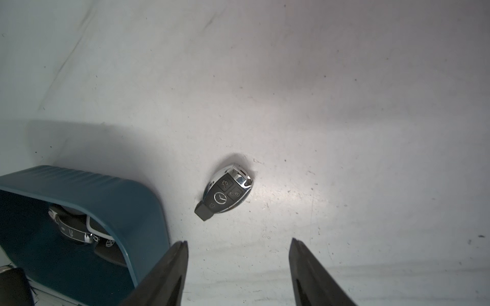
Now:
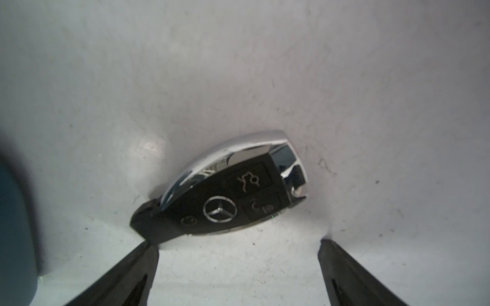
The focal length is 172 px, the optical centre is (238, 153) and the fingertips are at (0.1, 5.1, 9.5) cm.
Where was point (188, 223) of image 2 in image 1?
[212, 206]
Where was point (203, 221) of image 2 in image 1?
[217, 204]
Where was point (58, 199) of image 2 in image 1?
[170, 207]
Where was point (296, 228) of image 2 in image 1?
[264, 196]
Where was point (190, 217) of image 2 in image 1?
[211, 203]
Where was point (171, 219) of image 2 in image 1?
[205, 206]
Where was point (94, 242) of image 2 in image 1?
[185, 226]
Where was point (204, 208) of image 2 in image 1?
[215, 198]
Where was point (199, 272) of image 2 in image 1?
[233, 236]
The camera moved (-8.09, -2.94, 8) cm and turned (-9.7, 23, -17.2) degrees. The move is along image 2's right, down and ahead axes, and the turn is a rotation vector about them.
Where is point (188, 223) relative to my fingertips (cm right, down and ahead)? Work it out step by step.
Match in image 1: (212, 206)
Lens distortion: small
Corrected for the turn = (212, 206) rotated by (9.7, -23, 17.2) degrees = (122, 159)
Disparity in x = 122 - 188 = -66 px
Pixels from centre = 122 - 238 = -116 px
Depth = (focal length * move right - pixels from centre * move ahead) / disparity = (172 * (-8.09) - (-116) * 8) / (-66) = (-1391.48 - (-928)) / (-66) = -463.48 / (-66) = 7.0 cm
Right of the camera: about -2.0 cm
Down from the camera: about 2.7 cm
Offset = (right, down, depth) - fingertips = (-2.0, 2.7, 7.0) - (0.1, 5.1, 9.5) = (-2.1, -2.4, -2.5) cm
Between the fingers? no
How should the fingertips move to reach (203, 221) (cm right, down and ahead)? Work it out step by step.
Match in image 1: (217, 204)
Lens distortion: small
Corrected for the turn = (217, 204) rotated by (9.7, -23, 17.2) degrees = (130, 158)
Disparity in x = 130 - 203 = -73 px
Pixels from centre = 130 - 238 = -108 px
Depth = (focal length * move right - pixels from centre * move ahead) / disparity = (172 * (-8.09) - (-108) * 8) / (-73) = (-1391.48 - (-864)) / (-73) = -527.48 / (-73) = 7.2 cm
Right of the camera: about -1.5 cm
Down from the camera: about 2.7 cm
Offset = (right, down, depth) - fingertips = (-1.5, 2.7, 7.2) - (0.1, 5.1, 9.5) = (-1.6, -2.4, -2.3) cm
Between the fingers? no
